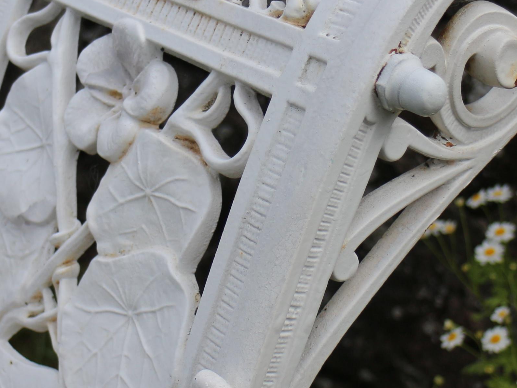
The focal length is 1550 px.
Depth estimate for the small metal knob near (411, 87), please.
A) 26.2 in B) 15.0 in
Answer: A
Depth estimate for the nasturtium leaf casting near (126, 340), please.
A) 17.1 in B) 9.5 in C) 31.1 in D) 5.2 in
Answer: C
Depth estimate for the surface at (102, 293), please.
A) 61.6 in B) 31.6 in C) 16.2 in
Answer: B
